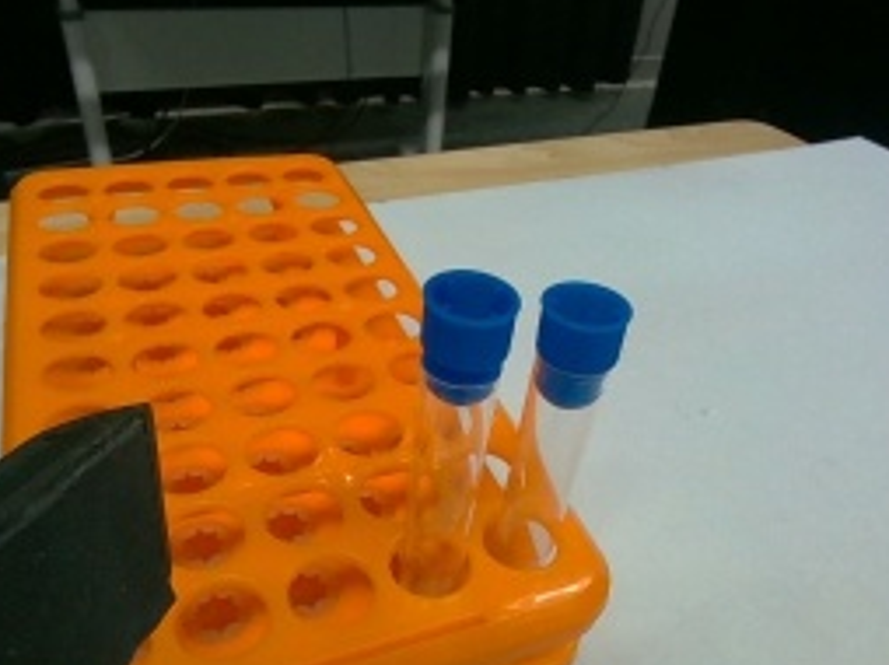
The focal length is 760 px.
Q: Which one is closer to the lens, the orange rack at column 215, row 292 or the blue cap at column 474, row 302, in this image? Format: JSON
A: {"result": "blue cap"}
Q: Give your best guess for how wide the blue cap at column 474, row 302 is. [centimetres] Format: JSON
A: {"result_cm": 1.5}
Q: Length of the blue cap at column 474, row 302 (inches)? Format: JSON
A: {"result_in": 0.9}
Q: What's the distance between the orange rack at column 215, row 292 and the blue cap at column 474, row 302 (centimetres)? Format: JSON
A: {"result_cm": 14.1}
